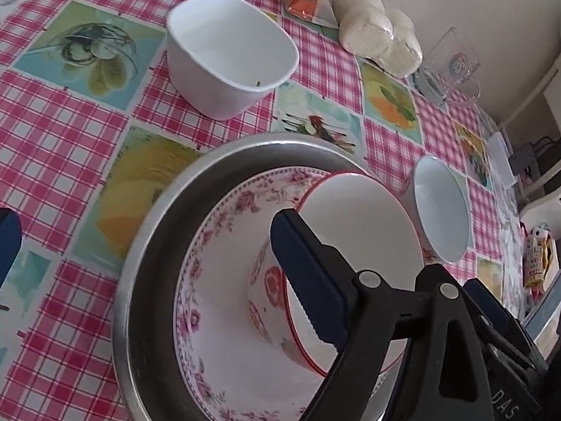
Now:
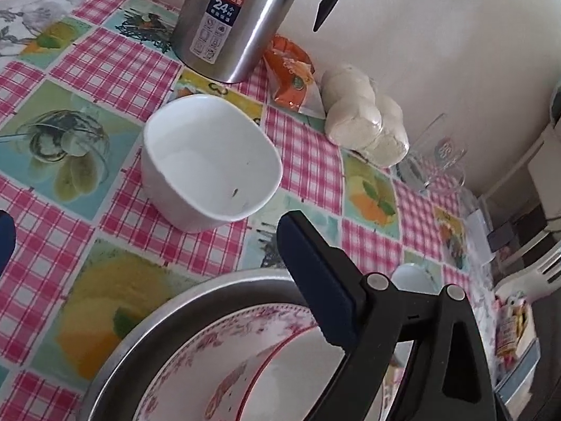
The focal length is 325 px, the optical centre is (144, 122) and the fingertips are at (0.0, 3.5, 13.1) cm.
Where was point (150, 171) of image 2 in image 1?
[176, 63]
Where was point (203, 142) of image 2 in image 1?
[224, 35]
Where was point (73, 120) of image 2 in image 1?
[100, 30]
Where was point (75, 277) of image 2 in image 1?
[112, 163]
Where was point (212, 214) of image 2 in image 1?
[237, 84]
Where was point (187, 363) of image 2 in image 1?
[227, 227]
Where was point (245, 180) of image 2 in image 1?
[266, 70]
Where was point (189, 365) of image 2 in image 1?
[229, 230]
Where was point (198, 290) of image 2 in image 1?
[226, 149]
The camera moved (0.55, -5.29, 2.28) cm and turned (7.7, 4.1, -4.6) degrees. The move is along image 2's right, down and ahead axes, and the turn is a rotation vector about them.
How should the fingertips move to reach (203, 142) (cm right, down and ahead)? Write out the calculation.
Match in image 1: (224, 35)
Lens distortion: small
Corrected for the turn = (224, 35) rotated by (-7.7, -4.1, 4.6) degrees = (203, 87)
Disparity in y = 87 - 142 = -55 px
Pixels from centre = 87 - 122 = -35 px
Depth = (focal length * move down - pixels from centre * move ahead) / disparity = (325 * (-5.29) - (-35) * 2.28) / (-55) = (-1719.25 - (-79.8)) / (-55) = -1639.45 / (-55) = 29.8 cm
Right of the camera = (x - centre x) * depth / focal length = (203 - 144) * 29.8 / 325 = 5.4 cm
Down from the camera = (y - centre y) * depth / focal length = (142 - 122) * 29.8 / 325 = 1.8 cm
Offset = (right, down, depth) - fingertips = (5.4, 1.8, 29.8) - (0.0, 3.5, 13.1) = (5.4, -1.7, 16.7) cm
If I closed now, would that point be between the fingertips? no
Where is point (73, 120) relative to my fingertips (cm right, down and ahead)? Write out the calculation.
Match in image 1: (100, 30)
Lens distortion: too large to triangulate
Estimated depth ≈ 30.9 cm
Right of the camera = (x - centre x) * depth / focal length = (73 - 144) * 30.9 / 325 = -6.8 cm
Down from the camera = (y - centre y) * depth / focal length = (120 - 122) * 30.9 / 325 = -0.2 cm
Offset = (right, down, depth) - fingertips = (-6.8, -0.2, 30.9) - (0.0, 3.5, 13.1) = (-6.8, -3.7, 17.8) cm
If I closed now, would that point be between the fingertips? no
